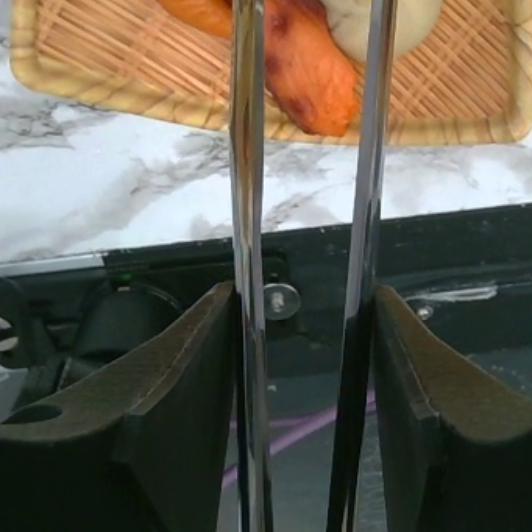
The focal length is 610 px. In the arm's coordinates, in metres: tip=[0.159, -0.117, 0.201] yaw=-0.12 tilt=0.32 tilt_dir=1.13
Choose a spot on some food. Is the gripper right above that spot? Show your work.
Food: pixel (297, 55)
Where the gripper would land: (283, 85)
Error right in the picture: about 0.006 m
Error up in the picture: about 0.014 m
Picture right, in the arm's axes = (cos(yaw), sin(yaw)) = (cos(-0.12), sin(-0.12)) = (0.993, -0.120)
Picture up, in the arm's axes = (-sin(yaw), cos(yaw)) = (0.120, 0.993)
Move = error right * picture right + error up * picture up = 0.006 * (0.993, -0.120) + 0.014 * (0.120, 0.993) = (0.008, 0.013) m
New position = tip + move = (0.159, -0.117) + (0.008, 0.013) = (0.167, -0.104) m
Length of the move = sqrt(0.008^2 + 0.013^2) = 0.015 m
Lined up (within 0.02 m)? 0.015 < 0.02, so yes
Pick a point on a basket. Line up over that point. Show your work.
Basket: pixel (78, 39)
Where the gripper would land: (283, 85)
Error right in the picture: about -0.089 m
Error up in the picture: about 0.018 m
Picture right, in the arm's axes = (cos(yaw), sin(yaw)) = (cos(-0.12), sin(-0.12)) = (0.993, -0.120)
Picture up, in the arm's axes = (-sin(yaw), cos(yaw)) = (0.120, 0.993)
Move = error right * picture right + error up * picture up = -0.089 * (0.993, -0.120) + 0.018 * (0.120, 0.993) = (-0.086, 0.029) m
New position = tip + move = (0.159, -0.117) + (-0.086, 0.029) = (0.073, -0.088) m
Length of the move = sqrt((-0.086)^2 + 0.029^2) = 0.091 m
Lined up before the move (within 0.02 m)? 0.091 >= 0.02, so no
